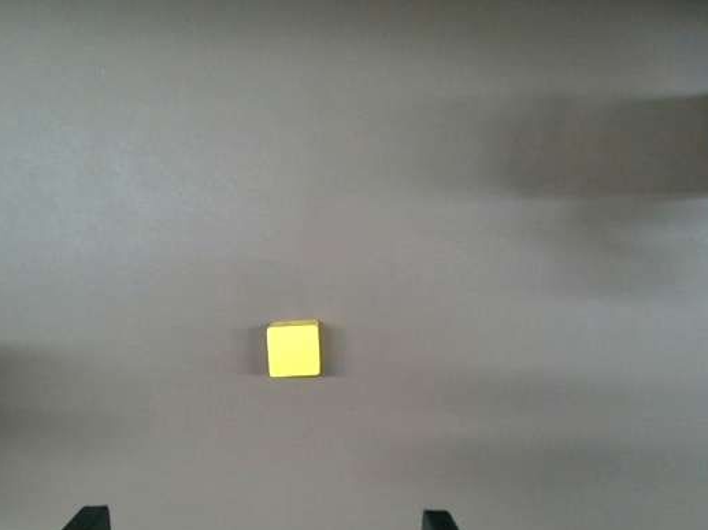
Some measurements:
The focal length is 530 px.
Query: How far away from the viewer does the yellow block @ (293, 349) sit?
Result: ~516 millimetres
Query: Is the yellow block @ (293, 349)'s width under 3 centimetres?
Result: no
